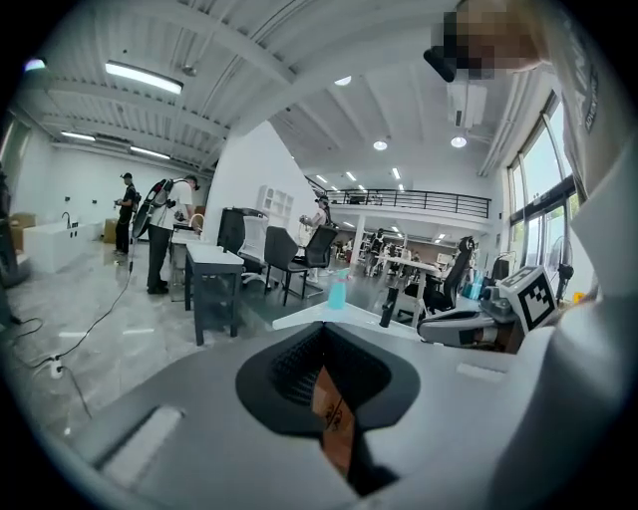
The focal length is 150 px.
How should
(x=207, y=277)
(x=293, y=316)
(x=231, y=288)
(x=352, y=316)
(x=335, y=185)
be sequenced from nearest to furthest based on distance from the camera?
(x=293, y=316), (x=352, y=316), (x=207, y=277), (x=231, y=288), (x=335, y=185)

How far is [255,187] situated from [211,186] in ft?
4.36

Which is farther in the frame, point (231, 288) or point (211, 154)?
point (211, 154)

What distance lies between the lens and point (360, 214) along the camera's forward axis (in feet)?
21.25

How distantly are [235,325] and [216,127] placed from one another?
3.27 metres

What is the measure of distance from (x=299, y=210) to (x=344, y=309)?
169.84 inches

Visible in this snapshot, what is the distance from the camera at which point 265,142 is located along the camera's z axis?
3146 mm

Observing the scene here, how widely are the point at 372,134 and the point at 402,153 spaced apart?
1.58 meters

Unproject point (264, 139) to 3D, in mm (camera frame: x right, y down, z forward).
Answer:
(-1430, -2800, 3097)

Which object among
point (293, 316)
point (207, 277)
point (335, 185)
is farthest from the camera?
point (335, 185)

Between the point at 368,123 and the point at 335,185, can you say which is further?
the point at 335,185

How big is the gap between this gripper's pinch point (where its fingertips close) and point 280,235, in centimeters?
140.6

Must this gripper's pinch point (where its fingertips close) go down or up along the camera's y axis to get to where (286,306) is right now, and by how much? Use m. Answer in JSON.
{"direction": "down", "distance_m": 0.542}

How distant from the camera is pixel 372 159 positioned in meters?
6.26

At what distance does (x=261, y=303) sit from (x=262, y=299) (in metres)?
0.10

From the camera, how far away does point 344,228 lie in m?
8.23

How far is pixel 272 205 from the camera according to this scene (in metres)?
3.71

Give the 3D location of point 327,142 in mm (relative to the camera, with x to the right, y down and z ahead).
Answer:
(259, -5478, 6554)

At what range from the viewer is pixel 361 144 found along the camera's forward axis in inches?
245.14

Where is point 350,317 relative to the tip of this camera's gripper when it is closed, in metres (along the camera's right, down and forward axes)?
(0.118, 0.238, 0.526)

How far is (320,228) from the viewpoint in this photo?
1821 millimetres

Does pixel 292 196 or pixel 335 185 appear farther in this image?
pixel 335 185

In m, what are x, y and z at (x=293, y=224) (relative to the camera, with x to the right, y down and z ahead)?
(-0.873, -0.847, 4.495)

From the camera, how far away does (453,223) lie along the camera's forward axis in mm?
4479

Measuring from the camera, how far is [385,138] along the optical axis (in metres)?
5.42

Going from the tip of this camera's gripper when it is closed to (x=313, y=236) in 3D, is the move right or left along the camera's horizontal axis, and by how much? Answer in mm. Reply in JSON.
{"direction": "left", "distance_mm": 116}

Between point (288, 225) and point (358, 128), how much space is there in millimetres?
5339
